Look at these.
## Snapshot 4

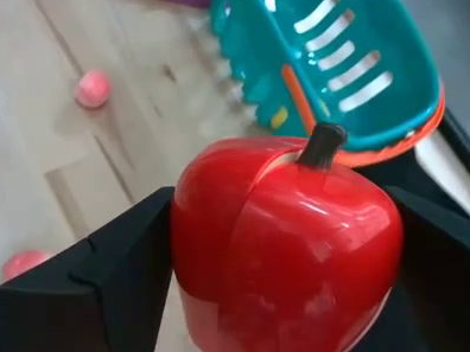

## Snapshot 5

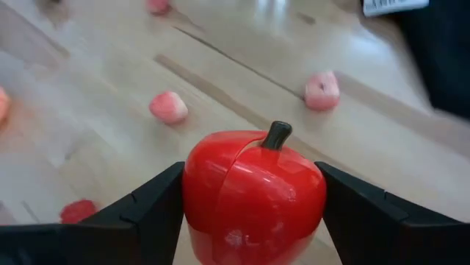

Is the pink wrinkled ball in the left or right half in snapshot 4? left
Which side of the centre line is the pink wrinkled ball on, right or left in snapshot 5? right
